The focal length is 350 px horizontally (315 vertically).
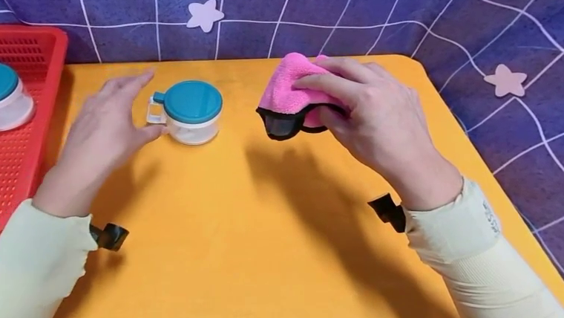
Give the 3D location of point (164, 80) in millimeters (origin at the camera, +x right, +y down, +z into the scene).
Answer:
(-204, -151, 589)

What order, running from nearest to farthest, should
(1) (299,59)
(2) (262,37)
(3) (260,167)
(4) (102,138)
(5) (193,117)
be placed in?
(4) (102,138) < (1) (299,59) < (5) (193,117) < (3) (260,167) < (2) (262,37)

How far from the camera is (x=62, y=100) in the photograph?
1.774 feet

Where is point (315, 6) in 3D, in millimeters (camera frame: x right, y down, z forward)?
(57, -280, 569)

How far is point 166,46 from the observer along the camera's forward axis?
583 mm

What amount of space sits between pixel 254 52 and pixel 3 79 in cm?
40.6

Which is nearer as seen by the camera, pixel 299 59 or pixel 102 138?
pixel 102 138

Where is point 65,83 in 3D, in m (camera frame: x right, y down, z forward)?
(-0.367, -0.141, 0.554)

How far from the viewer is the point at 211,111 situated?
0.482 metres

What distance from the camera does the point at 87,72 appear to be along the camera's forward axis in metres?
0.572

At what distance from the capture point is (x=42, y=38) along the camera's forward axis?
19.21 inches

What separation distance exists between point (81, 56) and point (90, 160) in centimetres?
35.6

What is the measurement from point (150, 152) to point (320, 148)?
26.8 cm

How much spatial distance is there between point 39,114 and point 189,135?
0.208 meters

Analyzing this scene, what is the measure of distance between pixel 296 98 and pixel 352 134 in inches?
2.81

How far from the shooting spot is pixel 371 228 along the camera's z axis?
0.528 metres

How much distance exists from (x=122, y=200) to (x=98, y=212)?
34 mm

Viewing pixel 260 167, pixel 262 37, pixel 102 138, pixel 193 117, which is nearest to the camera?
pixel 102 138

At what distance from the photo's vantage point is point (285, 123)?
1.289 ft

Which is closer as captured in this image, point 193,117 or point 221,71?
point 193,117

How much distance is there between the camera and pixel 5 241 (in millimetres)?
291

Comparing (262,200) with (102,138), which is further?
(262,200)

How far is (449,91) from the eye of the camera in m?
0.710
